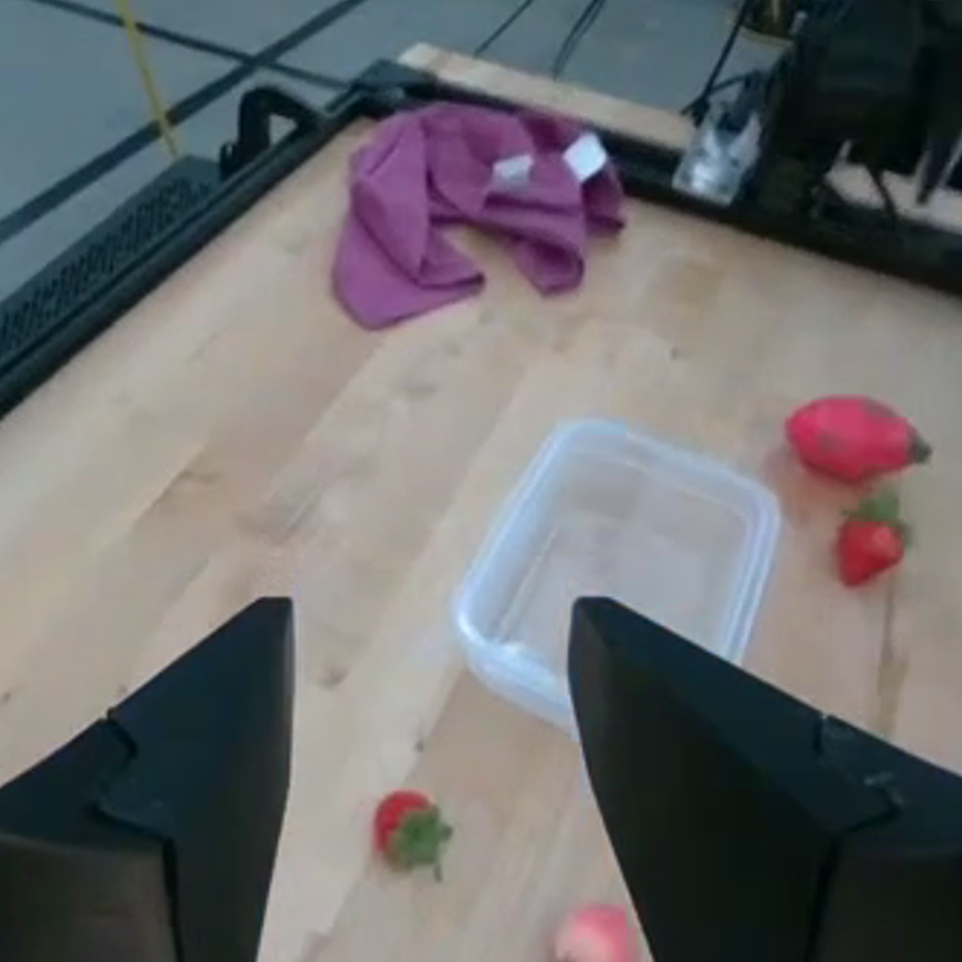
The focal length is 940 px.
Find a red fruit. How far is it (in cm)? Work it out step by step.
Pixel: (853, 441)
Edges: (857, 398), (857, 482)
Apparent size = 482 − 398 = 84 px
Physical size ≈ 4.9 cm
Distance = focal length × physical size / apparent size = 940 × 4.9 / 84 = 54.8 cm
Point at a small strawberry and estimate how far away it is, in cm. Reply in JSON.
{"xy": [873, 534], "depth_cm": 49.3}
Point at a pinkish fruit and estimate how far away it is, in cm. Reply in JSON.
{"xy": [595, 940], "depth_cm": 35.2}
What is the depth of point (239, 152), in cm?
79.2
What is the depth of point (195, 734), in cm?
7.1
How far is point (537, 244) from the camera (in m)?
0.691
